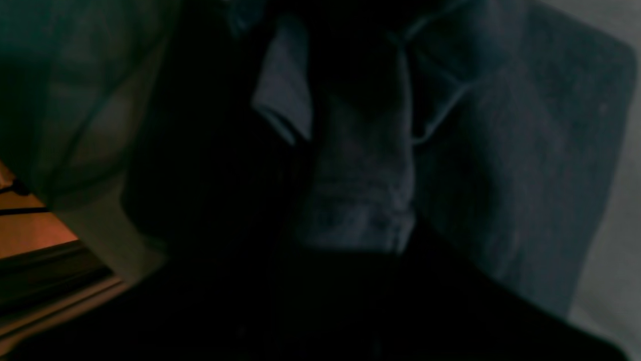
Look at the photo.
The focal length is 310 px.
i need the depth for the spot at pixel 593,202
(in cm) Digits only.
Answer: 14.6
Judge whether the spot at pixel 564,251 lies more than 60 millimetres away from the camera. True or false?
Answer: True
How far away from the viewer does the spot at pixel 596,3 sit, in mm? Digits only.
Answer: 159
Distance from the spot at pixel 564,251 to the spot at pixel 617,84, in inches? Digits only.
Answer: 3.3
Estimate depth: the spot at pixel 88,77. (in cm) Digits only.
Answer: 18.3
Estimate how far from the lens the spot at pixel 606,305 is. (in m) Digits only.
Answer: 0.158
